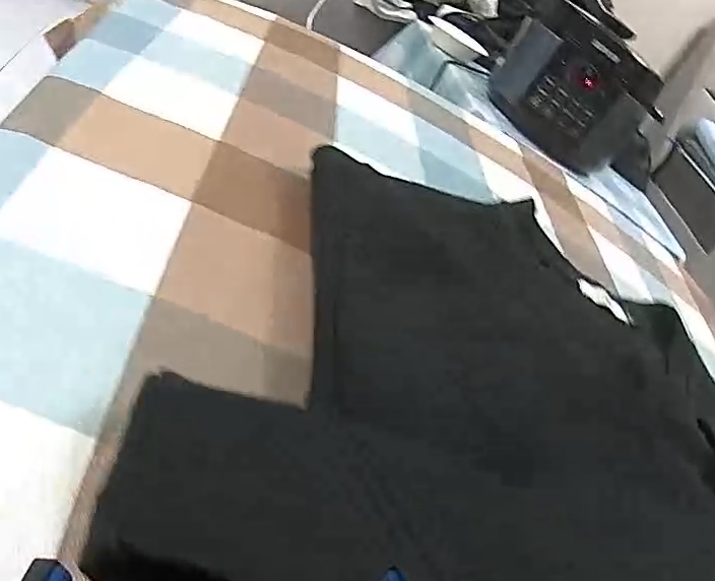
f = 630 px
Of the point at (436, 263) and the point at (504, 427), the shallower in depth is the point at (504, 427).
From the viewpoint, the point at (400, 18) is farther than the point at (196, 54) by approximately forty-five inches.
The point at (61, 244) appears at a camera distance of nine inches.
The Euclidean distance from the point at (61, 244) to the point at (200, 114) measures six inches.
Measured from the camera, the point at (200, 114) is fourteen inches away.
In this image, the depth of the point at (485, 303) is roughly thirteen inches.
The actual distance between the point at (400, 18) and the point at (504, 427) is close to sixty inches.
